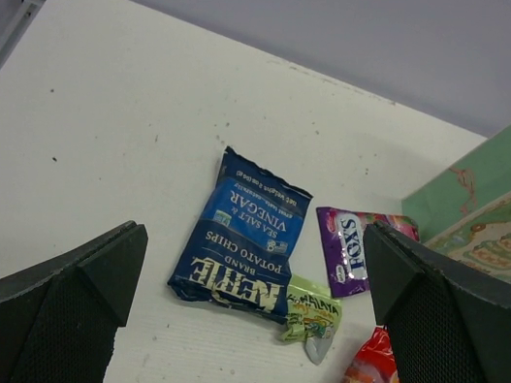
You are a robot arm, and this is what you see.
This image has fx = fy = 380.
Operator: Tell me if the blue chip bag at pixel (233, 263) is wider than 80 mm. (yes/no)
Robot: Yes.
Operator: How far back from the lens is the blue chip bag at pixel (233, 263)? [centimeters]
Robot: Around 45.2 cm.
